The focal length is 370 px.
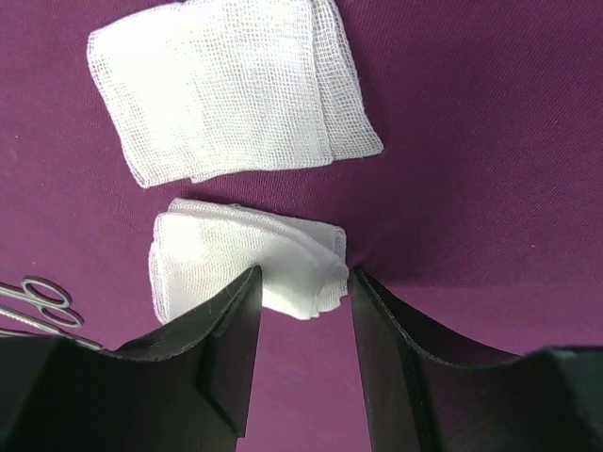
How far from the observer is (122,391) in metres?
0.05

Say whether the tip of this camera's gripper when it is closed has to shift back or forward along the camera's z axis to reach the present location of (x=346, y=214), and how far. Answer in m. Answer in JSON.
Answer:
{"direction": "back", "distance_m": 0.025}

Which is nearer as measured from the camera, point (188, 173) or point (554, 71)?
point (554, 71)

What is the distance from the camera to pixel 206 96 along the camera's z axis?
0.334ft

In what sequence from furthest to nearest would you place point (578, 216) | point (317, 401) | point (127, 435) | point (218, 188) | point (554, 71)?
point (317, 401)
point (218, 188)
point (578, 216)
point (554, 71)
point (127, 435)

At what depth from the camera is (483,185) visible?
0.346 feet

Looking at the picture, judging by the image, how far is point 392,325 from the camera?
89mm

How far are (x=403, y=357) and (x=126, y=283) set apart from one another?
0.526 ft

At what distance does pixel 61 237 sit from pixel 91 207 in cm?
3.5

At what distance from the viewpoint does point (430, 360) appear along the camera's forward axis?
6.0 centimetres

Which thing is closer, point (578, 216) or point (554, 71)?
point (554, 71)

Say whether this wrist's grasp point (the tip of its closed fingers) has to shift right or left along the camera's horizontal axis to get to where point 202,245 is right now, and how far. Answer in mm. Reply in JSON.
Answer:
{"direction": "left", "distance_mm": 39}

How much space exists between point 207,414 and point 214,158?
75 millimetres

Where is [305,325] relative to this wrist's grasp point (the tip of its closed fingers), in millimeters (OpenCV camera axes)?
(0, 27, 30)

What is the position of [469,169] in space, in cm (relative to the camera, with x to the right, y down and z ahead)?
(4.5, -1.8, 10.3)

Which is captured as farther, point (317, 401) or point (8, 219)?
point (317, 401)

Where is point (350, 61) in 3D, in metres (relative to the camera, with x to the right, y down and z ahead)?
(0.010, -0.040, 0.088)

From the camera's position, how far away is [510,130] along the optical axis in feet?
0.30

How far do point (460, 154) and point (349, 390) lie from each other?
0.551 ft

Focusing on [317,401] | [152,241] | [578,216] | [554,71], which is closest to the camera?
[554,71]

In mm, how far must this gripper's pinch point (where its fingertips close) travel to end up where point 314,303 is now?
13

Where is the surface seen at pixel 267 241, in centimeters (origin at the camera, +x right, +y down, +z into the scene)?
(-1.5, 0.3, 13.2)

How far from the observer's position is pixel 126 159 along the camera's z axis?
0.12 metres

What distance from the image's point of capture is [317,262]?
0.14m

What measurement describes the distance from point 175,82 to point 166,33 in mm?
13

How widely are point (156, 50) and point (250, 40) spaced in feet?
0.08

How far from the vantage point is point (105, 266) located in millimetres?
179
